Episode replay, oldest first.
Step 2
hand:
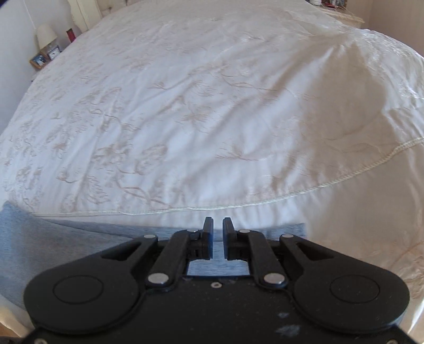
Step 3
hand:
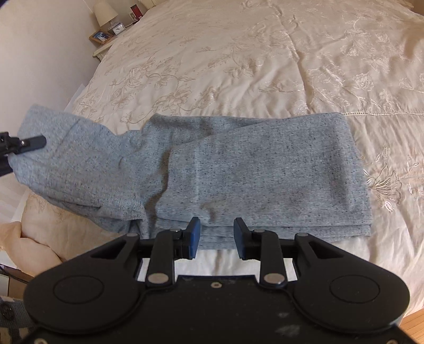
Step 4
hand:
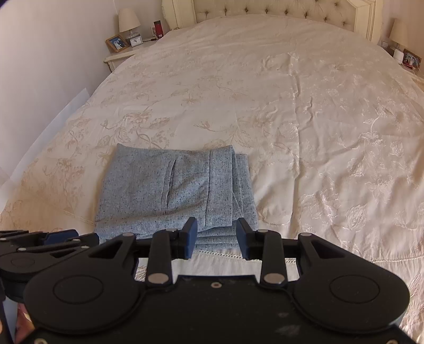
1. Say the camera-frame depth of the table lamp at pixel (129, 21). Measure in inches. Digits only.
49.2
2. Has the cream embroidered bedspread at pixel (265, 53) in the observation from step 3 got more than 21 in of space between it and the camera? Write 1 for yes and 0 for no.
0
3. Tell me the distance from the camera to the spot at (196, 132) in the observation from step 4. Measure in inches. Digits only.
18.7
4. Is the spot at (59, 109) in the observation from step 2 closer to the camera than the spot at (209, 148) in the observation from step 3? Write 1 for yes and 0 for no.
0
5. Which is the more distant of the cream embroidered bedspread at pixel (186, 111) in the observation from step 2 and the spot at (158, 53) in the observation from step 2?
spot at (158, 53) in the observation from step 2
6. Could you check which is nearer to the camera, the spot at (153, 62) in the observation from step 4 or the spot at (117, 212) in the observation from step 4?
spot at (117, 212) in the observation from step 4
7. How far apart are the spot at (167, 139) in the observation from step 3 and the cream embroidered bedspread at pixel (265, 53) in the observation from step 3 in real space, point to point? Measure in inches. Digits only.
12.1
